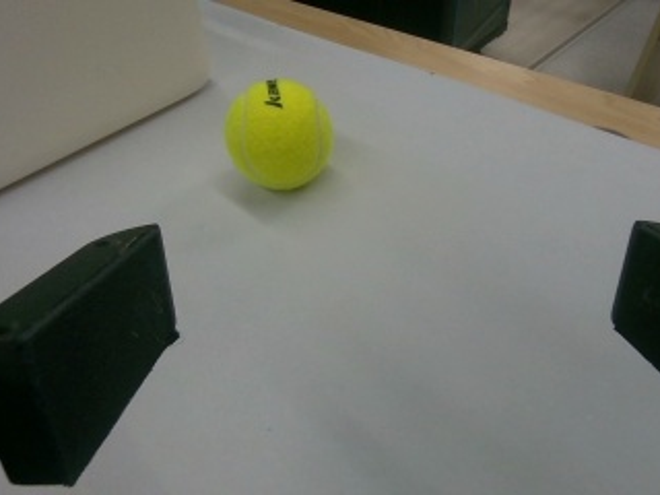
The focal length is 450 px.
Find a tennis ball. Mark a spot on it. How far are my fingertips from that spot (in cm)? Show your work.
Where the fingertips would meet: at (395, 273), depth ≈ 11.2 cm
Tennis ball: at (277, 124), depth ≈ 25.1 cm
Ahead = object depth − fingertip depth = 25.1 − 11.2 = 13.9 cm
Right of the fingertips ≈ -5.5 cm
Down from the fingertips ≈ -7.5 cm
Straight-line distance = √(ahead² + right² + down²) = √(13.9² + (-5.5)² + (-7.5)²) = 16.7 cm
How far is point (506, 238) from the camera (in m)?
0.26
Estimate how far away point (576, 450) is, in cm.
17.9
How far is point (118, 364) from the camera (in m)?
0.07
